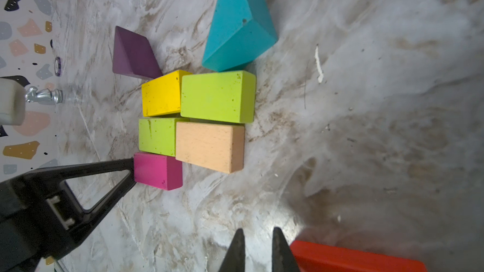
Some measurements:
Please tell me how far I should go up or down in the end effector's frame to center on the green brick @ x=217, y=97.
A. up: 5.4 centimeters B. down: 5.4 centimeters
A
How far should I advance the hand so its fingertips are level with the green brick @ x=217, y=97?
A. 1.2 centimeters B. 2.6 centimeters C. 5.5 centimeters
C
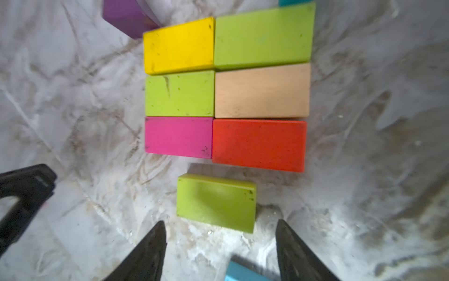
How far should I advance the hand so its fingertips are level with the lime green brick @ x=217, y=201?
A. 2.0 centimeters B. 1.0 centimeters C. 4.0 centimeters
A
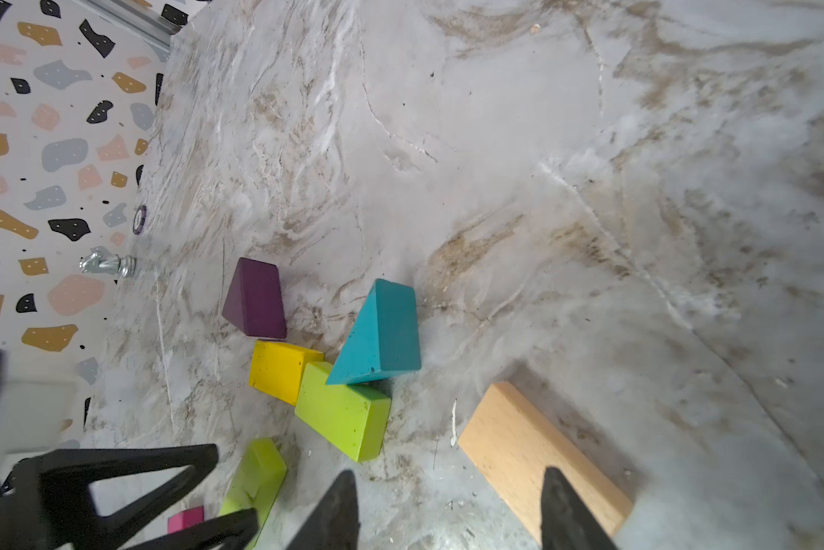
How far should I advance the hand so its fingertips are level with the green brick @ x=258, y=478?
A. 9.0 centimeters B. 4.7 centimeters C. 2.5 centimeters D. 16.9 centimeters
A
